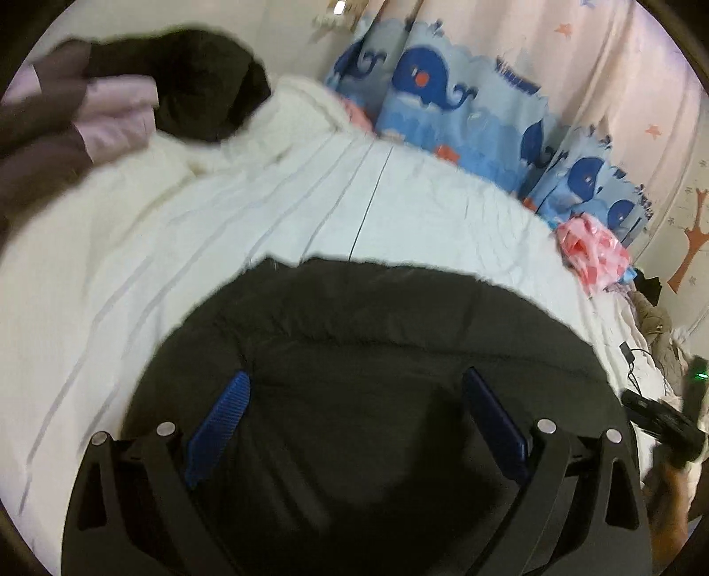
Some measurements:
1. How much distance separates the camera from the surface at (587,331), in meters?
~0.440 meters.
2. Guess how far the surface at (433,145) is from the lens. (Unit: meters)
~0.836 meters.
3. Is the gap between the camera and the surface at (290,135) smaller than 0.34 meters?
No.
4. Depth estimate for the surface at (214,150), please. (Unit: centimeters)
~41.7 centimeters.
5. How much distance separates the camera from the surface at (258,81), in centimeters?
~39.5 centimeters.
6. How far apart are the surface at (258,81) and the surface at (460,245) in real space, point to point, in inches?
~21.2 inches.
